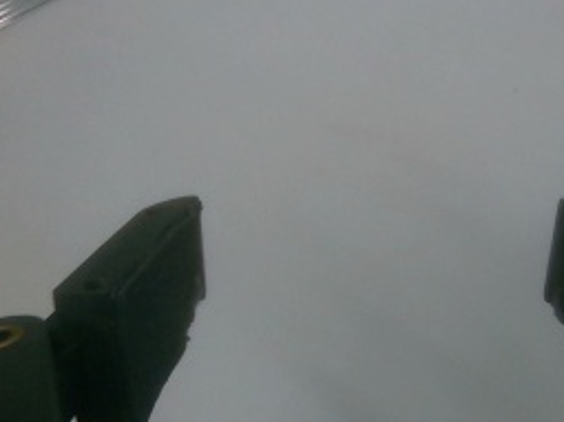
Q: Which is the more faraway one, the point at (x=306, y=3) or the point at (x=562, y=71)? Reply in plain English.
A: The farther one is the point at (x=306, y=3).
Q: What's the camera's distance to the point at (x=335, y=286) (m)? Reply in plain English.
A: The point at (x=335, y=286) sits about 0.204 m away.
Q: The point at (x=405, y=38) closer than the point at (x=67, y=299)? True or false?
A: False.
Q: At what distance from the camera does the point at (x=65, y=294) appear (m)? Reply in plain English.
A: Close to 0.067 m.
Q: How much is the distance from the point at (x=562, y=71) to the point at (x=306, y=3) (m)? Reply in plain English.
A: Around 0.179 m, point to point.
